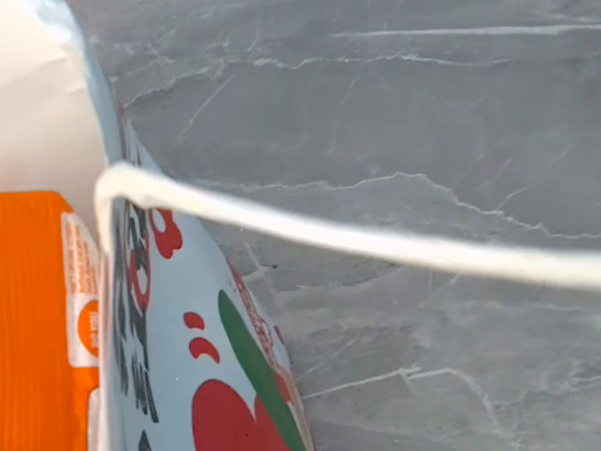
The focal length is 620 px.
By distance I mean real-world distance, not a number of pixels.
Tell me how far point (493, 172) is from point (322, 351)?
0.124m

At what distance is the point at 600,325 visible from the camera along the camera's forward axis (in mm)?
334

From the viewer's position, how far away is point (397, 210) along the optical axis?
1.239 feet

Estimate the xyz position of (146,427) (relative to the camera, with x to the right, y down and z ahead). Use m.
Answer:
(-0.027, 0.034, 0.107)

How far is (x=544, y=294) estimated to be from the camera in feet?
1.131

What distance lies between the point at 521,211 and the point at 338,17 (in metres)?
0.167

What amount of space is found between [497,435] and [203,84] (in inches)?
10.73

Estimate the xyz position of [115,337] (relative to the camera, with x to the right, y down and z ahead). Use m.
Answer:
(-0.030, 0.017, 0.097)

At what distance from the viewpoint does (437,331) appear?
34.4 cm

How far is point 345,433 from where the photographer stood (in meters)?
0.327

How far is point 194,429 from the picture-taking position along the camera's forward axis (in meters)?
0.126

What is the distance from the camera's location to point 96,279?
4.23 inches

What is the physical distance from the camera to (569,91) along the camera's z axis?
0.391 m

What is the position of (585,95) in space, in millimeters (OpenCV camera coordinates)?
(136, -58, 388)

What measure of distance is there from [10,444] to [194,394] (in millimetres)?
46

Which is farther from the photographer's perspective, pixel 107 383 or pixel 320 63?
pixel 320 63

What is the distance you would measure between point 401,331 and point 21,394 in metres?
0.268

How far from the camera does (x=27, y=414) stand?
97 millimetres

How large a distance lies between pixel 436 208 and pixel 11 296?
29.6 cm
